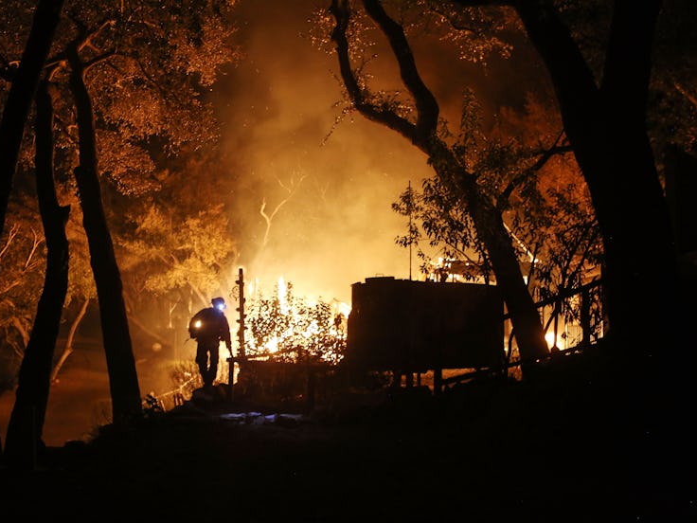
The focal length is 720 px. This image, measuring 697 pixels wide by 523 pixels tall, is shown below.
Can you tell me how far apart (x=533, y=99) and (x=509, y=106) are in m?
2.06

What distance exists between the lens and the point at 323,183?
47.1 meters

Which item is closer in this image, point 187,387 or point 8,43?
point 8,43

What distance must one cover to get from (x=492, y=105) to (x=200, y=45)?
753 inches

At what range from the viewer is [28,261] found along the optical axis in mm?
28757

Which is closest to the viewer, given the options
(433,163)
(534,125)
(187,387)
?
(433,163)

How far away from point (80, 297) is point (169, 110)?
64.6 ft

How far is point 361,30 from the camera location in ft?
58.5

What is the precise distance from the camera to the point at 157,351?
43.9 metres

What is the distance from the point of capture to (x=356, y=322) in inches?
538

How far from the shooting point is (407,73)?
49.2 ft

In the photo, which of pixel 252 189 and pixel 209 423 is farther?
pixel 252 189

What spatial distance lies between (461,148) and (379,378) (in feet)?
16.0

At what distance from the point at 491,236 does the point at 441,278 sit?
144 centimetres

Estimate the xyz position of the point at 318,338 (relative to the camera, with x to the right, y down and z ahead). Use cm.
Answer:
(-71, 183, 1710)

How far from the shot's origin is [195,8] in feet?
53.0

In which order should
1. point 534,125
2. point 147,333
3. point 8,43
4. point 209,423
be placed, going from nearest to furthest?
point 209,423 → point 8,43 → point 534,125 → point 147,333

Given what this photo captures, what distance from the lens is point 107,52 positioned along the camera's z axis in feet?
53.2

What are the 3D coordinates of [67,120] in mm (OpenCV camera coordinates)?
(-7308, -3660, 18718)

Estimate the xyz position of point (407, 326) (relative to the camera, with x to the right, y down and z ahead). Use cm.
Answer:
(108, 119, 1326)

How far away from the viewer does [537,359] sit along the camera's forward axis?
1067 cm

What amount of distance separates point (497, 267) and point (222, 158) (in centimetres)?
3225

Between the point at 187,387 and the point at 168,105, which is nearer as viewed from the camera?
the point at 168,105
